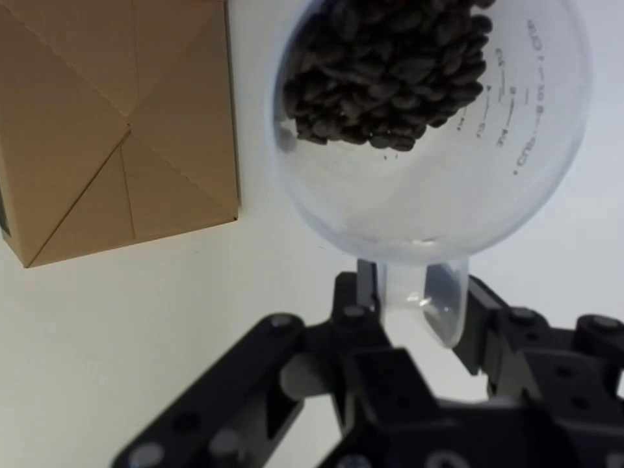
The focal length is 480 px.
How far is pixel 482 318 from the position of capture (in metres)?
0.136

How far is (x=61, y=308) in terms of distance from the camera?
1379mm

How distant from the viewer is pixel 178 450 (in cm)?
8.1

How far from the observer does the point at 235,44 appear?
3.940ft

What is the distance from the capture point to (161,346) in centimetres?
162.5

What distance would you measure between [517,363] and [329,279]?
1.047 meters

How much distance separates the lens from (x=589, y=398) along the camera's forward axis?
0.293ft

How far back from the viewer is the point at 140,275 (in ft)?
4.892

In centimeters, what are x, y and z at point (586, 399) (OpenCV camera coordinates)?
(5.2, 3.1, 8.9)

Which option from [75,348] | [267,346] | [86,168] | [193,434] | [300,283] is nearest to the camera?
[193,434]

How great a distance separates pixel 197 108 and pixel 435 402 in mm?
1204

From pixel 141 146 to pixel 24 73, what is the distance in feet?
0.892

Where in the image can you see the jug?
(440, 188)

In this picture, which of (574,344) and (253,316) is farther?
(253,316)

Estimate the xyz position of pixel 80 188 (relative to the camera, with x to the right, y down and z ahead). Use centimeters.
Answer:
(-51.8, -10.1, 107.4)

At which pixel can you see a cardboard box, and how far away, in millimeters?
(114, 130), 1086 millimeters

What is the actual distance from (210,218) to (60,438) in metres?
0.887

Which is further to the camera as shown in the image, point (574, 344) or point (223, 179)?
point (223, 179)

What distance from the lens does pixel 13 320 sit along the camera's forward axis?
4.306 feet
